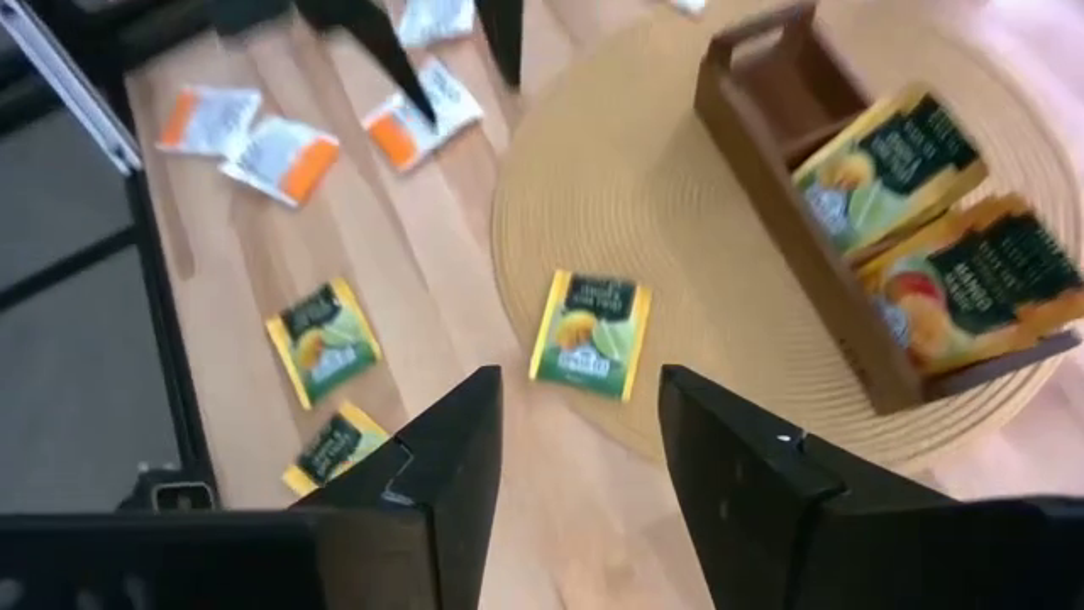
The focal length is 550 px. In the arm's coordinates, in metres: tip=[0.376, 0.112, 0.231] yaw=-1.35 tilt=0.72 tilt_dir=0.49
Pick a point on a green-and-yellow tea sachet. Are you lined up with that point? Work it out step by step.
Green-and-yellow tea sachet: at (588, 344)
Spot straight below the gripper: (648, 458)
Offset right in the image ~ -0.032 m
Offset up in the image ~ 0.070 m
Image right, in the arm's axes = (cos(yaw), sin(yaw)) = (cos(-1.35), sin(-1.35)) = (0.219, -0.976)
Image up, in the arm's axes = (-sin(yaw), cos(yaw)) = (0.976, 0.219)
Move = offset right * image right + offset up * image up = -0.032 * (0.219, -0.976) + 0.070 * (0.976, 0.219) = (0.061, 0.047) m
Target = tip + move = (0.376, 0.112) + (0.061, 0.047) = (0.437, 0.159) m
Length of the move = sqrt(0.061**2 + 0.047**2) = 0.077 m
Lined up (within 0.02 m)? 0.077 >= 0.02, so no
